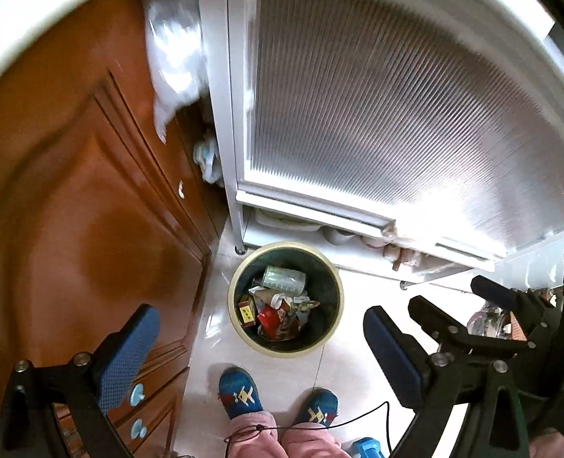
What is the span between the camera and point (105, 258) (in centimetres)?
16.2

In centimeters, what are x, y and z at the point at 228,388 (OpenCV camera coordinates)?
(-12.9, 40.7, 53.9)

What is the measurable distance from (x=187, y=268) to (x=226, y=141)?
10.34 inches

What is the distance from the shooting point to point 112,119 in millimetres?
123

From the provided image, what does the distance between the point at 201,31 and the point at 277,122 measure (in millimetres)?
115

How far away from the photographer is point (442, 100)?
13.7cm

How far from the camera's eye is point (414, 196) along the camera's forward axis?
271 mm

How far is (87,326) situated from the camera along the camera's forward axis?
0.143 meters

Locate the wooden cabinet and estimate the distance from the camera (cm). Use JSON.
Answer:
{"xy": [78, 228], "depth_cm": 12.1}

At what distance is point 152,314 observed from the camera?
0.100m

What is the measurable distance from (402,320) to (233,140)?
747mm

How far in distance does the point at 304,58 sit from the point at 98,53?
0.131 meters

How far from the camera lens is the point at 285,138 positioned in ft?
0.798

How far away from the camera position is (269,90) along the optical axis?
18.4 cm

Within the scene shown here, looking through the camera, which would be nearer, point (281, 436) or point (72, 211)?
point (72, 211)

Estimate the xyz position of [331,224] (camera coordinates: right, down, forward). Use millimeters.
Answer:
(70, -7, 357)

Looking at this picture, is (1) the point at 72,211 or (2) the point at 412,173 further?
(2) the point at 412,173

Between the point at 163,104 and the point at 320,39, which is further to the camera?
the point at 163,104
